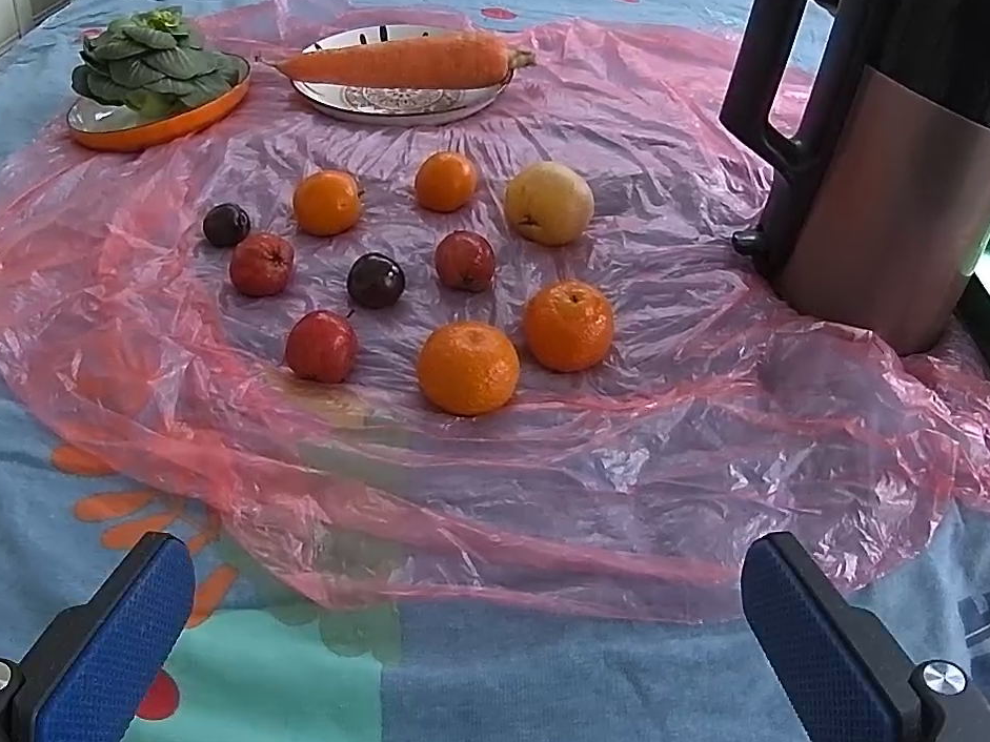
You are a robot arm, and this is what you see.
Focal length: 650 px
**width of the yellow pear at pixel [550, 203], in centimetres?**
5.1 cm.

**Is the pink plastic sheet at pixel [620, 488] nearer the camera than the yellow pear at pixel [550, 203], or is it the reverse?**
The pink plastic sheet.

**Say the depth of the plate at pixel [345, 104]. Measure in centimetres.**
47.9 cm.

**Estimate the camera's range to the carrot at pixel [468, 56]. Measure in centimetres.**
48.9 cm.

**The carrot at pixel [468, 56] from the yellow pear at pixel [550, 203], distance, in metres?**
0.206 m.

